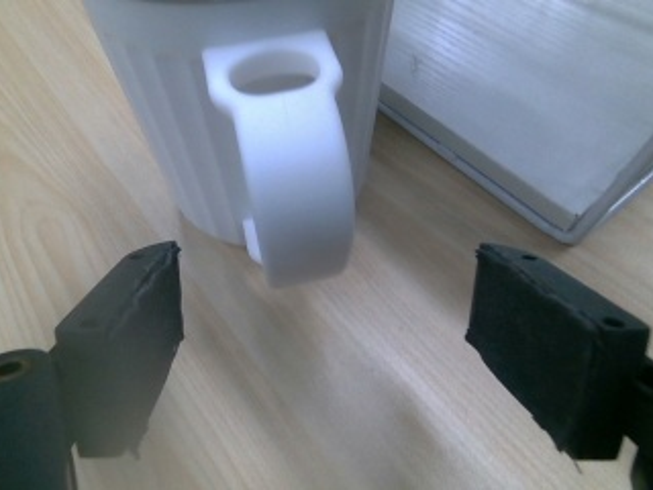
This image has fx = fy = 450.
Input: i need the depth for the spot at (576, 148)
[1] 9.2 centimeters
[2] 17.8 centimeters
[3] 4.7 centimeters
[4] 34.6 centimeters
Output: [2]
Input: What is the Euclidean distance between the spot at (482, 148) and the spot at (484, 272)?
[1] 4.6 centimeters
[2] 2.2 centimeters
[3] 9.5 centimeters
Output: [3]
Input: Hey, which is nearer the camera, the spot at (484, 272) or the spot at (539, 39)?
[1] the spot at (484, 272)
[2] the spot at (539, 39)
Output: [1]
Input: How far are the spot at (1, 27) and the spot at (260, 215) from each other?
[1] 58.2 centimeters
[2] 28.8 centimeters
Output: [2]
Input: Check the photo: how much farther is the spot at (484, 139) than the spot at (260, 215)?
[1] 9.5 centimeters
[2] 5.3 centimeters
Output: [1]
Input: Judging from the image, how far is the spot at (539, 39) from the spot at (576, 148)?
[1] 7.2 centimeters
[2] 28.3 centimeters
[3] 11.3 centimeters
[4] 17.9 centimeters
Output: [1]
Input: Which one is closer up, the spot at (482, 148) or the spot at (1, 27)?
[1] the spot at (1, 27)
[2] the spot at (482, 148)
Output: [2]
